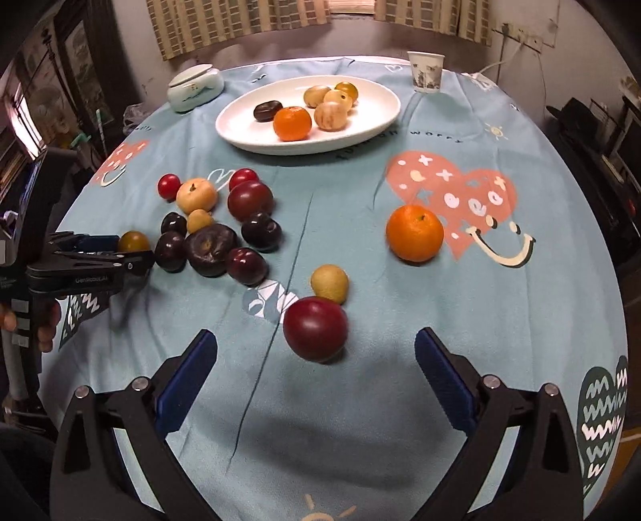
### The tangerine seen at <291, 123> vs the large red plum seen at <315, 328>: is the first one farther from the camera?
yes

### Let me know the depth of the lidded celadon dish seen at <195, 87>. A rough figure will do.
37 centimeters

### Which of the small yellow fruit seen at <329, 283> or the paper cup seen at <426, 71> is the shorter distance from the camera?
the small yellow fruit

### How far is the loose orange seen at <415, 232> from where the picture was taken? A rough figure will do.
16 centimeters

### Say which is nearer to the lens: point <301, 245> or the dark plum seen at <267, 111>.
point <301, 245>

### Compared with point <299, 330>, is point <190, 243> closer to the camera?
no

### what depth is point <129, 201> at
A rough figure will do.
27 centimeters

